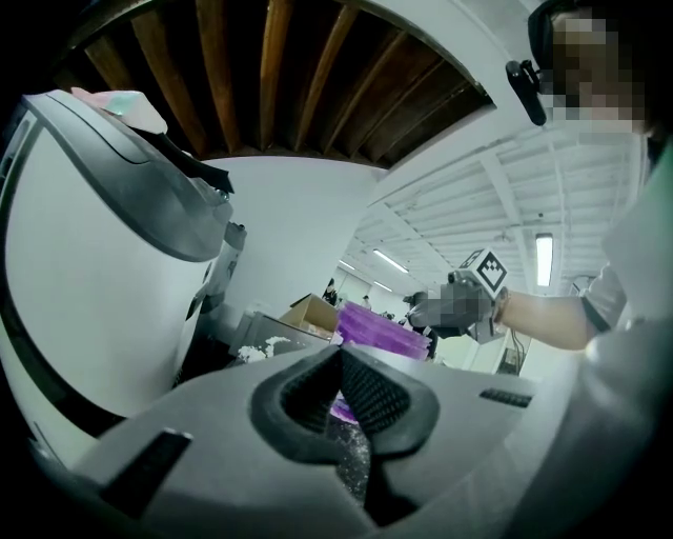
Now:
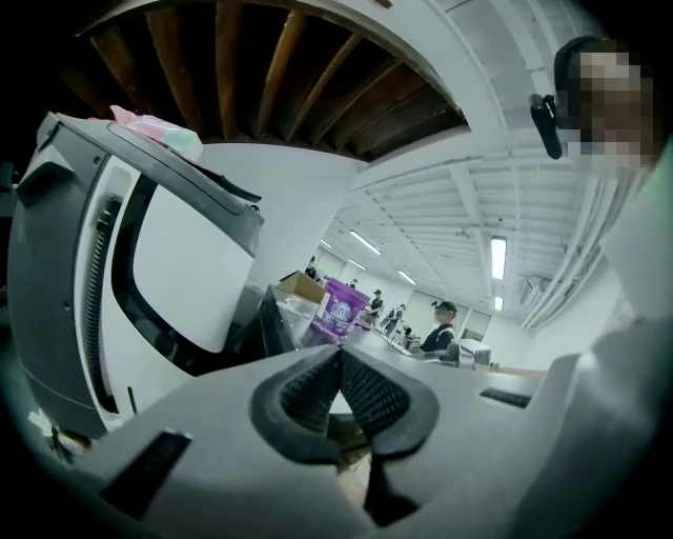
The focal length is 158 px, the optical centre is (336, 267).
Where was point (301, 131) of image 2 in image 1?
[309, 137]
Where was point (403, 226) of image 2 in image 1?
[431, 239]
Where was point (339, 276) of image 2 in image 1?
[362, 300]
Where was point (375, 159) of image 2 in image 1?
[394, 164]
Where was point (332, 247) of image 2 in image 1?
[355, 269]
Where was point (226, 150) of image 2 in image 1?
[231, 164]
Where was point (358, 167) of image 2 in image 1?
[375, 176]
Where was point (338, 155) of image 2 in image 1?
[352, 162]
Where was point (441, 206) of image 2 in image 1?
[472, 210]
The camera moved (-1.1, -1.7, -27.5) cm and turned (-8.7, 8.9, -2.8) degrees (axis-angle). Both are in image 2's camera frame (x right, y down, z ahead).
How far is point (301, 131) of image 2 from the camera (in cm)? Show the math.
In image 1: (309, 137)
Lens distortion: too large to triangulate
Depth by eye ~ 122.3 cm
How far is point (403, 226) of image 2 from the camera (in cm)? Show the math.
In image 1: (431, 239)
Lens distortion: too large to triangulate
Depth by eye ~ 305.7 cm
